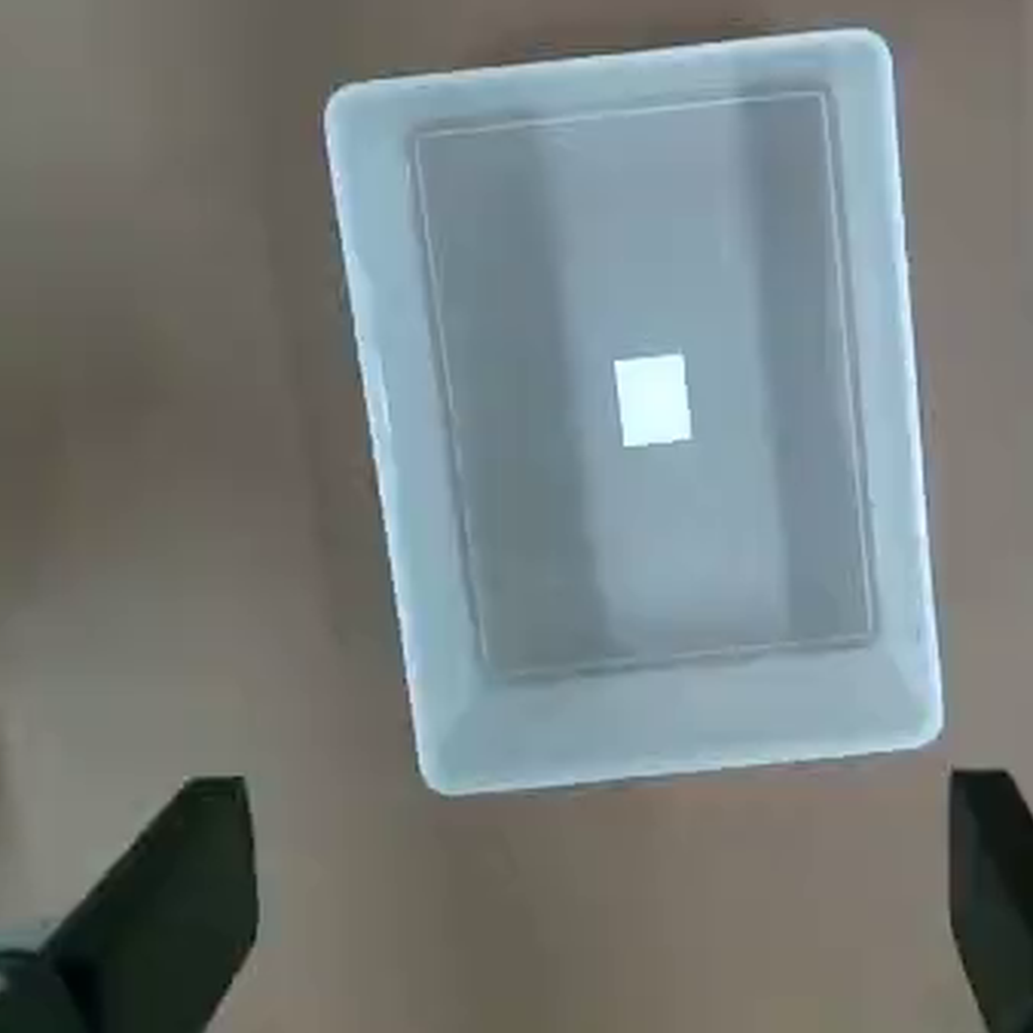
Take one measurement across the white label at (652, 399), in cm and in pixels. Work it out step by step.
True size ≈ 4.5 cm
Opposite edges: (648, 359), (657, 444)
Size in the image = √((657 - 648)² + (444 - 359)²) = 85 px
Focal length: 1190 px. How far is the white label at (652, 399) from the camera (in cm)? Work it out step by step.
Depth = focal length × true size / size in the image = 1190 × 4.5 / 85 = 63.0 cm
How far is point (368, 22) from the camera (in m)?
0.591
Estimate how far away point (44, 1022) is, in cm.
9.2
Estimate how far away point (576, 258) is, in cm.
60.7
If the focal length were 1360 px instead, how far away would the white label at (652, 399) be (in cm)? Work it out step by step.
Depth = focal length × true size / size in the image = 1360 × 4.5 / 85 = 72.0 cm
